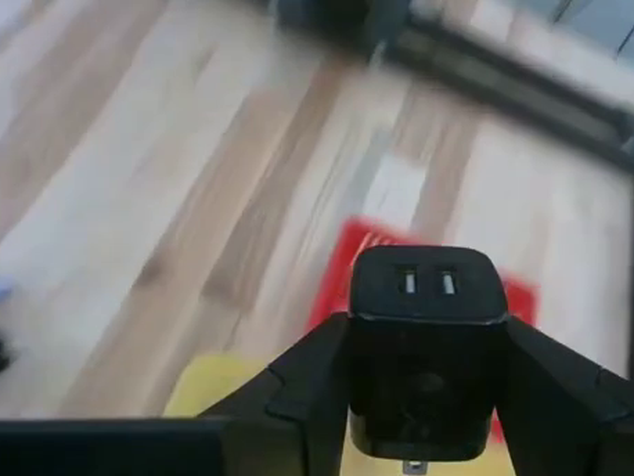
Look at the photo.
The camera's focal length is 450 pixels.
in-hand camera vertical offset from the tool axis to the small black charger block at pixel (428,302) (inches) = up by 0.5
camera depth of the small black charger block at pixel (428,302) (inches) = 3.6
